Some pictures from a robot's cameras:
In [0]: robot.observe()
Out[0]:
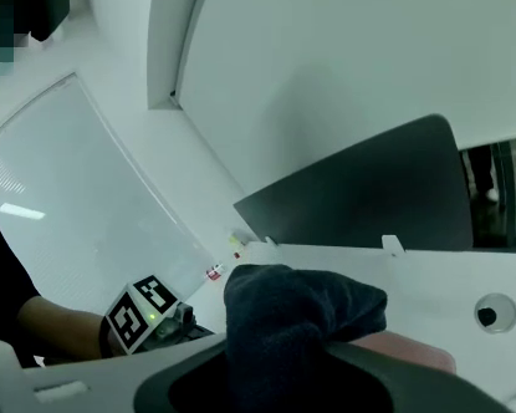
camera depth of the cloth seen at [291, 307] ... 82 mm.
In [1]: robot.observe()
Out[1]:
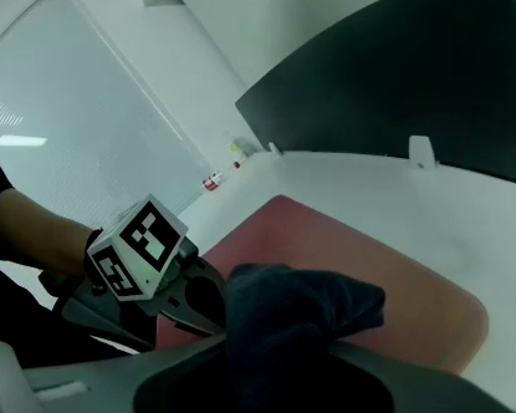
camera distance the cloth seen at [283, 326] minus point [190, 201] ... -876 mm.
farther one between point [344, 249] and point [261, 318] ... Point [344, 249].
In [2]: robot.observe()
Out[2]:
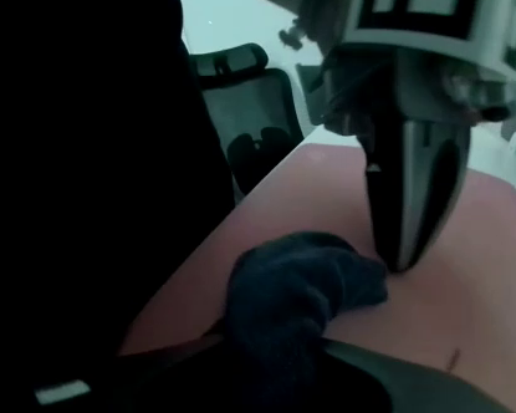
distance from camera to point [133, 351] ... 117 mm.
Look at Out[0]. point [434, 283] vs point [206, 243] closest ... Point [434, 283].
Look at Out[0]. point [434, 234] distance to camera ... 251 mm.
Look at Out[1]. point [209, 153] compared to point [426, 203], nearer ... Point [426, 203].
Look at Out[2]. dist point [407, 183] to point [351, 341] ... 95 mm.
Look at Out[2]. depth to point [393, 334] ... 80 mm.
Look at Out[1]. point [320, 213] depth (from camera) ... 318 mm.
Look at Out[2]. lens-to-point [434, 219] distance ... 95 mm.
